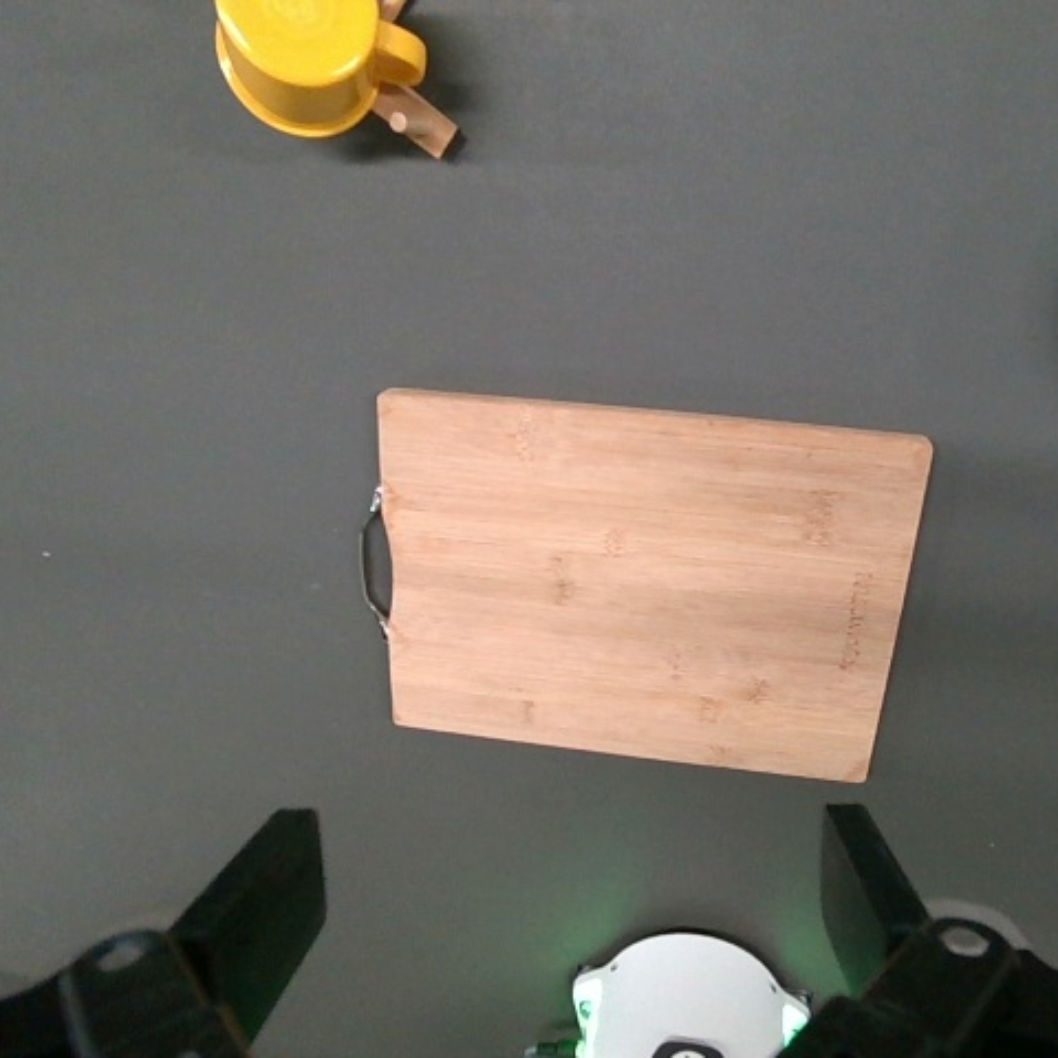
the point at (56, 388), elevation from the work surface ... 0.0 centimetres
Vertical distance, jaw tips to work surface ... 37.6 centimetres
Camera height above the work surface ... 50.6 centimetres
